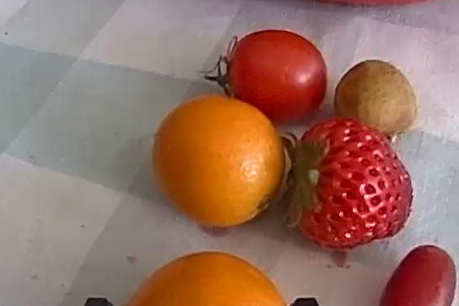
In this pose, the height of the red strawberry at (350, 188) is 2.9 cm.
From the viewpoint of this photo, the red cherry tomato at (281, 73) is 15.5 cm away.
